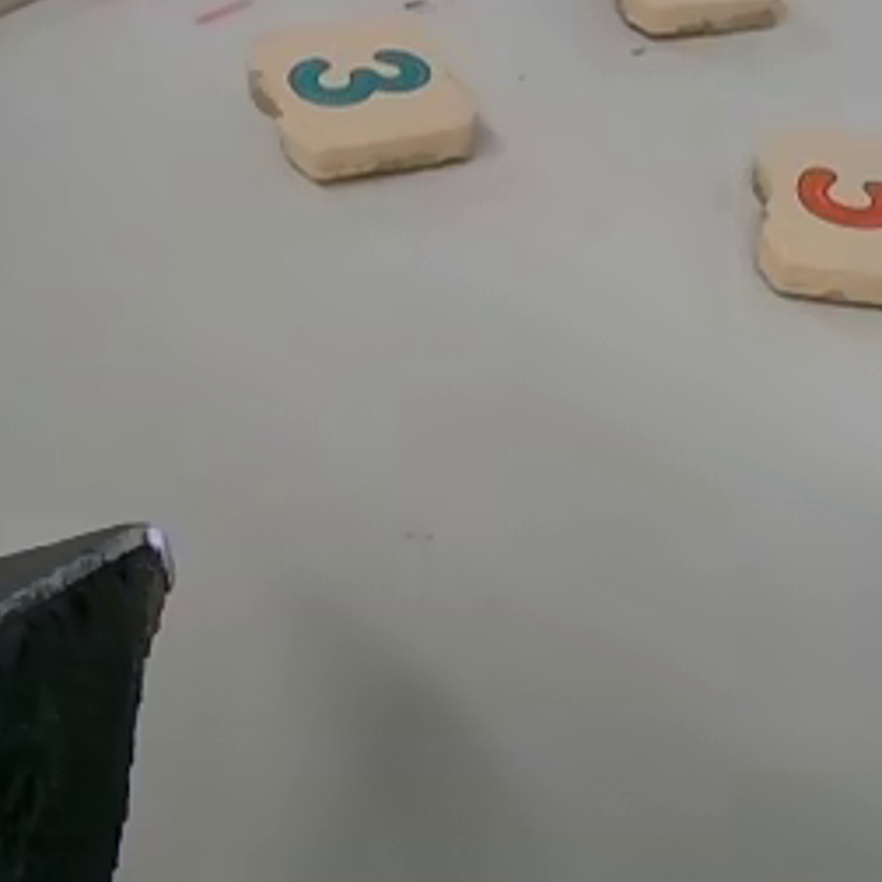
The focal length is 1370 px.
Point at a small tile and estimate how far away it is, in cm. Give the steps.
Location: (362, 103)
Edge pixels: (267, 111), (458, 83)
Span in the image = sqrt((458 - 267)^2 + (111 - 83)^2) = 193 px
True span ≈ 2.9 cm
Distance = focal length * true span / span in the image = 1370 * 2.9 / 193 = 20.6 cm
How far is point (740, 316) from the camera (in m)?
0.179
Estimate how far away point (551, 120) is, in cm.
20.9
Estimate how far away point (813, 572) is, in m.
0.148
